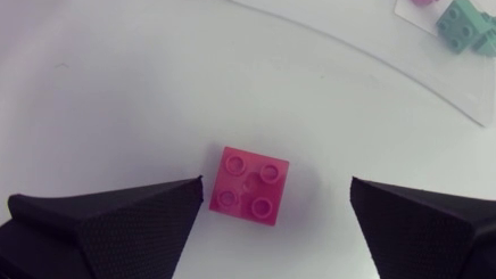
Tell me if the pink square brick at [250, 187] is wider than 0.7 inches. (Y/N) Y
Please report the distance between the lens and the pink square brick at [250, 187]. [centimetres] 11.5 centimetres
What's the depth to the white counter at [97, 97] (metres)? 0.144 metres
